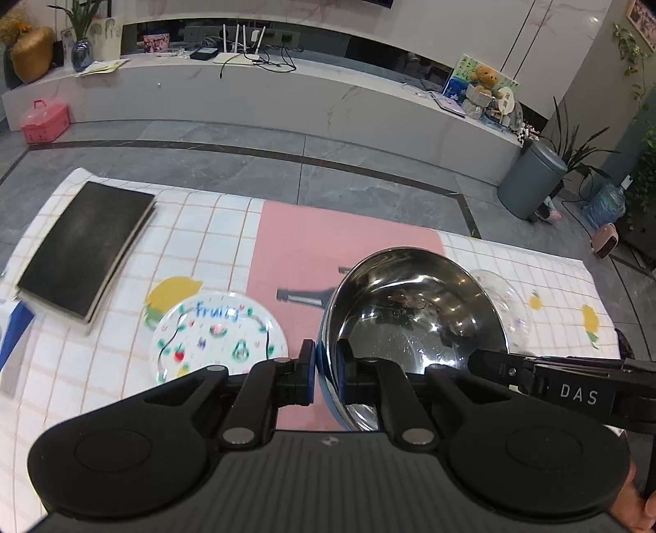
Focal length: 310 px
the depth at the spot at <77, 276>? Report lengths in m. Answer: It's about 0.283 meters away.
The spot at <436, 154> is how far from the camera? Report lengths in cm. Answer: About 141.4 centimeters from the camera.
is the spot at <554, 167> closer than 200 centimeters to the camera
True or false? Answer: True.
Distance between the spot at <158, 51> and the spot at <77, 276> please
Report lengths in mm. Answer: My estimate is 1527 millimeters.
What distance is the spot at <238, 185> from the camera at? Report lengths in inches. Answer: 41.4 inches from the camera.
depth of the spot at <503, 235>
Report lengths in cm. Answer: 128.0 centimeters or so.
